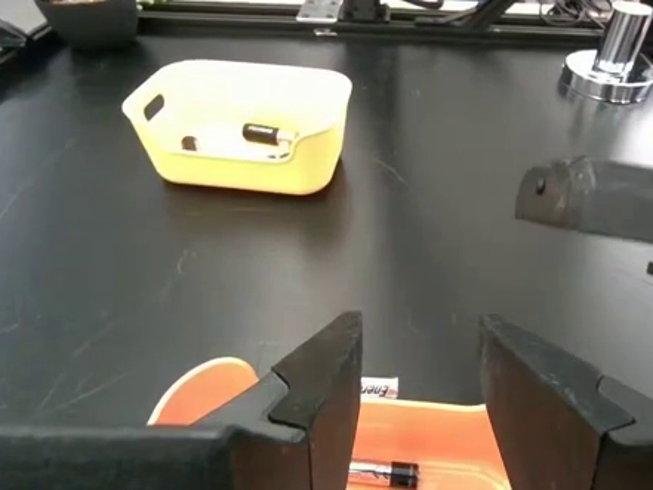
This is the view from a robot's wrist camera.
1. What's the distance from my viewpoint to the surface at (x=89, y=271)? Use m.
Roughly 0.347 m.
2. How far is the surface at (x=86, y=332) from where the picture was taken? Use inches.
Roughly 12.1 in.
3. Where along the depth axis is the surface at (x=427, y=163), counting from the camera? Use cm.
Roughly 43.5 cm.
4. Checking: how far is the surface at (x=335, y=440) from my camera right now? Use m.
Roughly 0.075 m.
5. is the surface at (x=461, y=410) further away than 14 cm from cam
Yes.
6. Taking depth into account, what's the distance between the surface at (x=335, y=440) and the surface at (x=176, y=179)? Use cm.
Roughly 36.9 cm.
